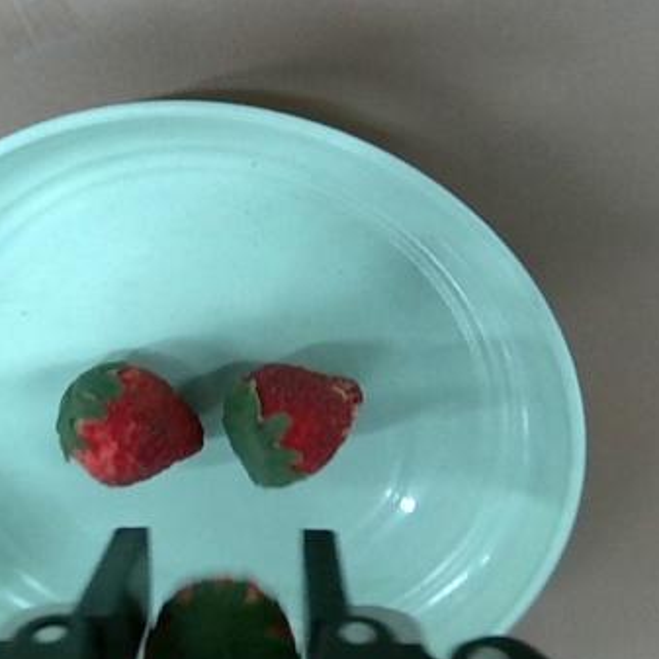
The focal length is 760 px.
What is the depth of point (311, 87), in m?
0.18
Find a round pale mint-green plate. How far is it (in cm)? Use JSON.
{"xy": [196, 239], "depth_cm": 19.3}
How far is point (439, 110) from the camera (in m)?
0.18
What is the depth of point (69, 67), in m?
0.18
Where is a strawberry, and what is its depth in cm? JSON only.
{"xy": [122, 425], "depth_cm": 18.9}
